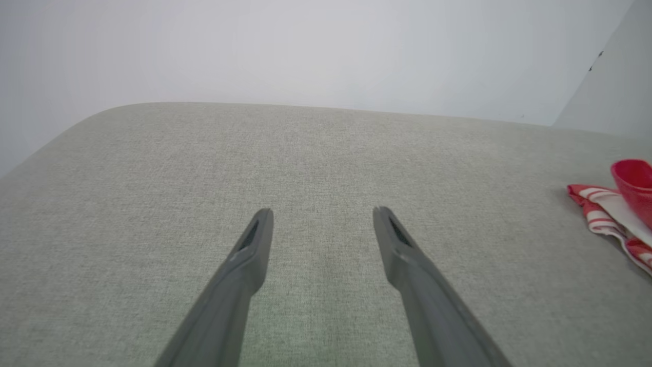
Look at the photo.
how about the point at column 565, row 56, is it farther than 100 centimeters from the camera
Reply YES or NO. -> NO.
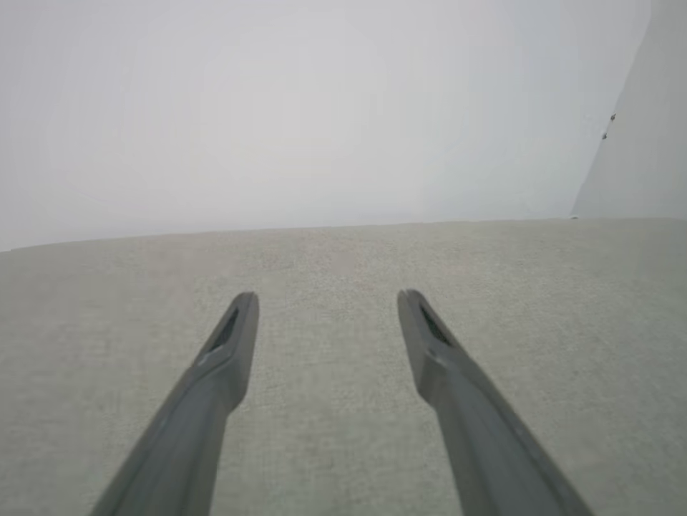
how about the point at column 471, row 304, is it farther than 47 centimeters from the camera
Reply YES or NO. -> NO.
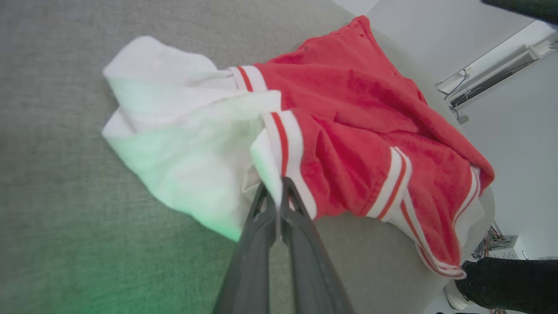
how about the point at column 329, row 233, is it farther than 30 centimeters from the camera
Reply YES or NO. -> NO.
